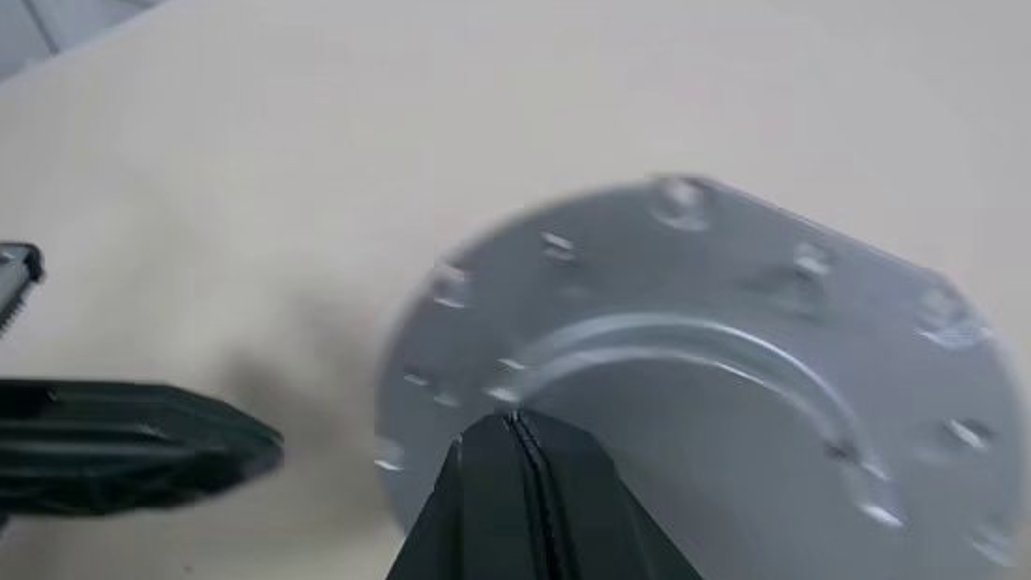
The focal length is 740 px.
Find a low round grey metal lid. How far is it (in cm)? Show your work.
Location: (798, 395)
Endpoints: (431, 276), (998, 569)
Span in pixels = √((998 - 431)² + (569 - 276)²) = 638 px
Real span ≈ 8.2 cm
Distance = focal length · real span / span in pixels = 740 · 8.2 / 638 = 9.5 cm
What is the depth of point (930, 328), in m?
0.09
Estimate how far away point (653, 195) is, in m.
0.10
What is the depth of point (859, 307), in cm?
9.3
